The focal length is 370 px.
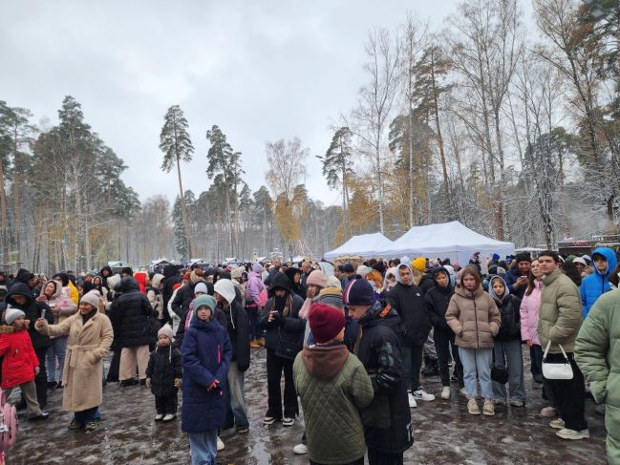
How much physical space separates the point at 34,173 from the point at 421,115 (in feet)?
99.0

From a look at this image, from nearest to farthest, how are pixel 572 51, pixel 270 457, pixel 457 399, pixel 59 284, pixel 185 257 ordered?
pixel 270 457 < pixel 457 399 < pixel 59 284 < pixel 572 51 < pixel 185 257

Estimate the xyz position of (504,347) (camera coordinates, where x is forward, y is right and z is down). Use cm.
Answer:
(510, 270, 159)

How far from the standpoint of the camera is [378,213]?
2504 cm

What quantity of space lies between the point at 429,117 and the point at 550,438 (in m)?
24.7

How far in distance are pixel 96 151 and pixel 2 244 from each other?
37.9ft

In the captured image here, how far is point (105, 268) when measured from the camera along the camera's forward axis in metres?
9.37

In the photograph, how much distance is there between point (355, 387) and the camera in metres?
2.22

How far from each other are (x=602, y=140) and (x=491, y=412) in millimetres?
18177

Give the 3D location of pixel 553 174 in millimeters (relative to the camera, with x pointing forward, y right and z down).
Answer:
(21212, 14048, -3361)

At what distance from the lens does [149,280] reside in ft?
37.4

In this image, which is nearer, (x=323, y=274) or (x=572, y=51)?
(x=323, y=274)

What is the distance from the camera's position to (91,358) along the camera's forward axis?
4778mm

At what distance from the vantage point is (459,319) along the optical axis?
16.3 ft

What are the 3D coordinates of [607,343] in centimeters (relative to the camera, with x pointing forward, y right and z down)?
(230, 186, 69)

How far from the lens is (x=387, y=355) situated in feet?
7.73

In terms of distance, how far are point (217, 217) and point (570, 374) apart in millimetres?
55003

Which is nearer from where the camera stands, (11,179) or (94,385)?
(94,385)

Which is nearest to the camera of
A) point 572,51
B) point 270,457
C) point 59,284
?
point 270,457

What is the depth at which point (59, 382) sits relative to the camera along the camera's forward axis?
23.0ft

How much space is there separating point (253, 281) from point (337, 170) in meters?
30.3

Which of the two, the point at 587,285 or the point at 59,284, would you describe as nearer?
the point at 587,285

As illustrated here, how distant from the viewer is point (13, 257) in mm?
36328
